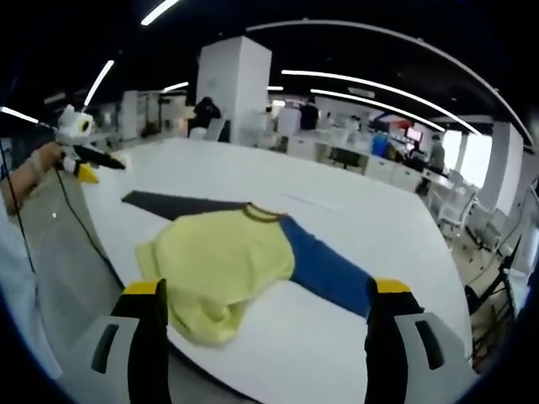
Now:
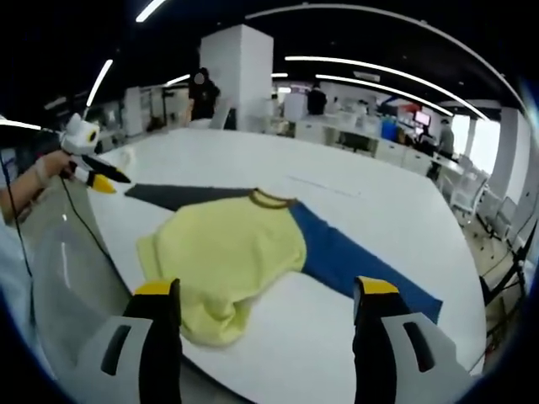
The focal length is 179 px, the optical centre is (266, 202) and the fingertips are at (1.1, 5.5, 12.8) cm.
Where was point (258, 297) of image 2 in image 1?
[251, 302]
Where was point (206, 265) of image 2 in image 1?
[202, 272]
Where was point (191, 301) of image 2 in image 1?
[190, 303]
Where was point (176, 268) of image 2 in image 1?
[174, 273]
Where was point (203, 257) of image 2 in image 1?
[199, 265]
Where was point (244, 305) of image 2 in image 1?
[238, 309]
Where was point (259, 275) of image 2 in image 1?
[252, 282]
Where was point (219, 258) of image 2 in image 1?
[214, 266]
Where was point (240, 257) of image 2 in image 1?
[234, 266]
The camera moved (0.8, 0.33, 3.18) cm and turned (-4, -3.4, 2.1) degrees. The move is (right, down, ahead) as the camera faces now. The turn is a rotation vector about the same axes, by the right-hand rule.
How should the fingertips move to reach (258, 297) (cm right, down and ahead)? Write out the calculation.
Same point in image 1: (251, 302)
Lens distortion: too large to triangulate
Estimated depth ≈ 24.9 cm
Right of the camera ≈ -1.2 cm
Down from the camera ≈ 14.7 cm
From the fingertips = (right, down, depth) - fingertips = (-1.2, 14.7, 24.9) - (1.1, 5.5, 12.8) = (-2.3, 9.2, 12.1) cm
Between the fingers? no
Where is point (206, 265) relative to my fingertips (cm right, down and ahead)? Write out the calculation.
Same point in image 1: (202, 272)
Lens distortion: too large to triangulate
Estimated depth ≈ 28.6 cm
Right of the camera ≈ -10.3 cm
Down from the camera ≈ 11.0 cm
From the fingertips = (right, down, depth) - fingertips = (-10.3, 11.0, 28.6) - (1.1, 5.5, 12.8) = (-11.4, 5.5, 15.8) cm
Between the fingers? no
